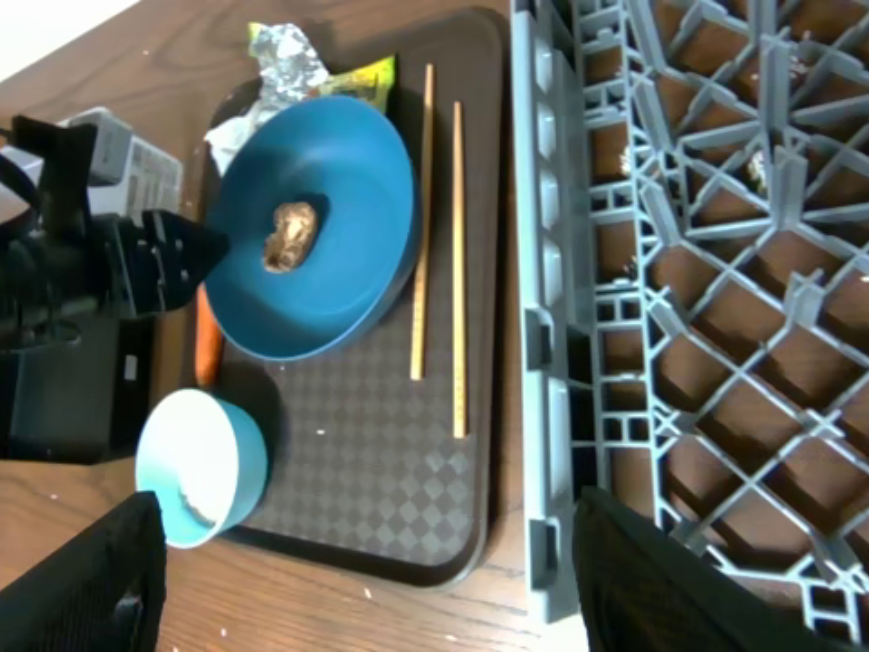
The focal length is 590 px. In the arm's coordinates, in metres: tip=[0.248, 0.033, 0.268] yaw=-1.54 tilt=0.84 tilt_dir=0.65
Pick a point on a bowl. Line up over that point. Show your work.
Bowl: at (321, 156)
Going straight down, the gripper lands at: (649, 481)
Offset right in the image ≈ -0.220 m
Offset up in the image ≈ 0.251 m
Image right, in the arm's axes = (cos(yaw), sin(yaw)) = (cos(-1.54), sin(-1.54)) = (0.031, -1.000)
Image up, in the arm's axes = (-sin(yaw), cos(yaw)) = (1.000, 0.031)
Move = offset right · image right + offset up · image up = -0.220 · (0.031, -1.000) + 0.251 · (1.000, 0.031) = (0.244, 0.228) m
Goal = tip + move = (0.248, 0.033) + (0.244, 0.228) = (0.492, 0.261) m
Distance to move = √(0.244² + 0.228²) = 0.334 m
Lined up before moving (within 0.02 m)? 0.334 ≥ 0.02, so no
